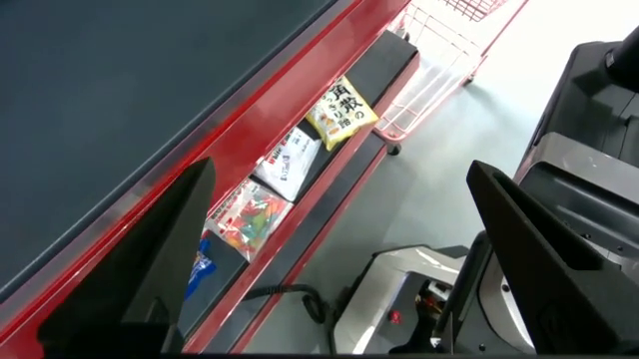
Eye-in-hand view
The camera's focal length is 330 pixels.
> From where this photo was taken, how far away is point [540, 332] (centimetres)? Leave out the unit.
8.6
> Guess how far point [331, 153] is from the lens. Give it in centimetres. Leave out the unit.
66.6
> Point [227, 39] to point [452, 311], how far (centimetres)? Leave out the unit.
33.4
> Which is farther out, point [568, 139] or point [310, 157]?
point [310, 157]
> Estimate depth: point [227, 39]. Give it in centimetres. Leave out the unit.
19.8
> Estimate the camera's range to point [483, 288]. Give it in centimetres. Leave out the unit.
33.8
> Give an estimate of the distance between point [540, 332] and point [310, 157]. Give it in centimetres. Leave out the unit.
57.2
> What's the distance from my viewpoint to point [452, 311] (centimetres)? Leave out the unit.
34.7
